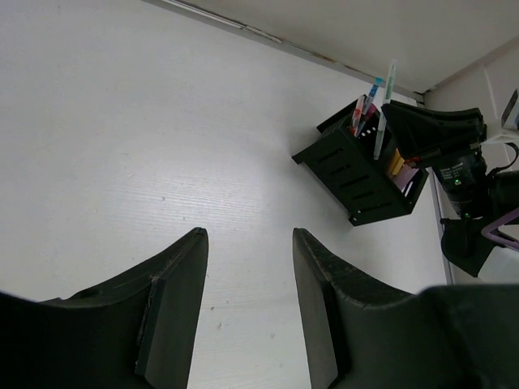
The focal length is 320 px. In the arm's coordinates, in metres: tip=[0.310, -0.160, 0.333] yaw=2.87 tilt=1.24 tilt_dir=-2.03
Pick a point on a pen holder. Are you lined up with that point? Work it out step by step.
Pen holder: at (339, 158)
Where the gripper would land if lowered vertically: (142, 276)
Gap right in the image: about 0.272 m
Gap up in the image: about 0.189 m
Image right, in the arm's axes = (cos(yaw), sin(yaw)) = (cos(2.87), sin(2.87)) = (-0.963, 0.268)
Image up, in the arm's axes = (-sin(yaw), cos(yaw)) = (-0.268, -0.963)
Move = gap right * image right + gap up * image up = 0.272 * (-0.963, 0.268) + 0.189 * (-0.268, -0.963) = (-0.313, -0.109) m
New position = tip + move = (0.310, -0.160) + (-0.313, -0.109) = (-0.003, -0.269) m
Distance to move = sqrt((-0.313)^2 + (-0.109)^2) = 0.331 m
Lined up (within 0.02 m)? 0.331 >= 0.02, so no
